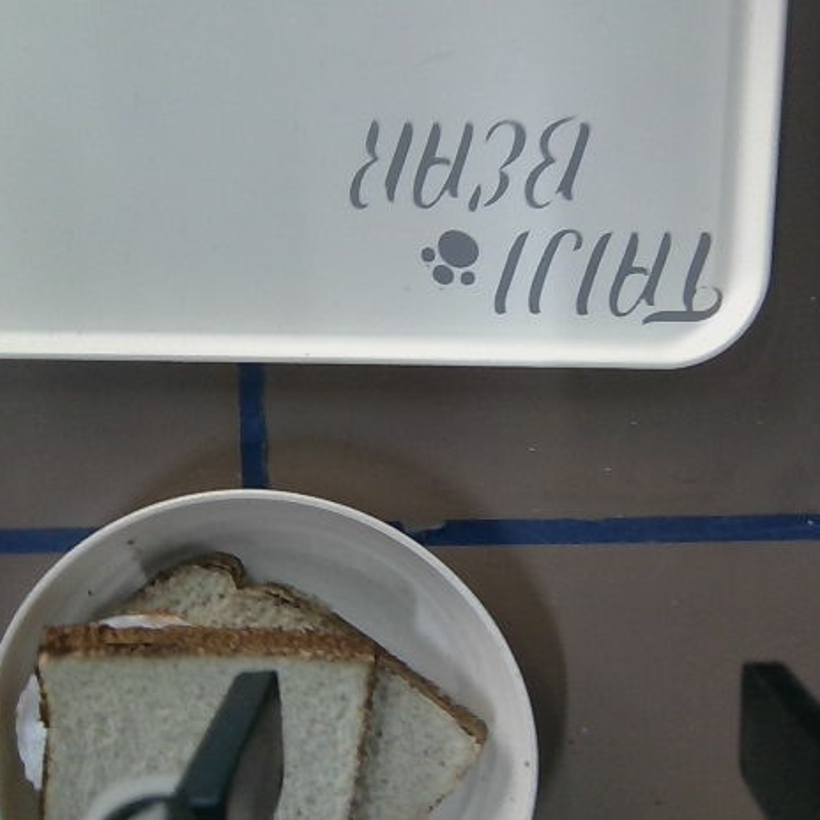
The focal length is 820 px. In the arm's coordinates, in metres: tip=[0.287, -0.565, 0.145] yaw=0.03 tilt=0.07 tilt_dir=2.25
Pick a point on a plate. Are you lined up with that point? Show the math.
Plate: pixel (313, 545)
Going straight down, the gripper lands at: (495, 537)
Gap right in the picture: about -0.066 m
Gap up in the picture: about 0.001 m
Picture right, in the arm's axes = (cos(yaw), sin(yaw)) = (cos(0.03), sin(0.03)) = (1.000, 0.030)
Picture up, in the arm's axes = (-sin(yaw), cos(yaw)) = (-0.030, 1.000)
Move = gap right * picture right + gap up * picture up = -0.066 * (1.000, 0.030) + 0.001 * (-0.030, 1.000) = (-0.066, -0.001) m
Target = tip + move = (0.287, -0.565) + (-0.066, -0.001) = (0.221, -0.566) m
Length of the move = sqrt((-0.066)^2 + (-0.001)^2) = 0.066 m
Lined up (within 0.02 m)? 0.066 >= 0.02, so no
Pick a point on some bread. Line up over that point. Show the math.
Bread: pixel (129, 695)
Going straight down, the gripper lands at: (495, 537)
Gap right in the picture: about -0.122 m
Gap up in the picture: about -0.042 m
Picture right, in the arm's axes = (cos(yaw), sin(yaw)) = (cos(0.03), sin(0.03)) = (1.000, 0.030)
Picture up, in the arm's axes = (-sin(yaw), cos(yaw)) = (-0.030, 1.000)
Move = gap right * picture right + gap up * picture up = -0.122 * (1.000, 0.030) + (-0.042) * (-0.030, 1.000) = (-0.121, -0.046) m
Target = tip + move = (0.287, -0.565) + (-0.121, -0.046) = (0.166, -0.611) m
Length of the move = sqrt((-0.121)^2 + (-0.046)^2) = 0.129 m
Lined up to begin with (within 0.02 m)? 0.129 >= 0.02, so no
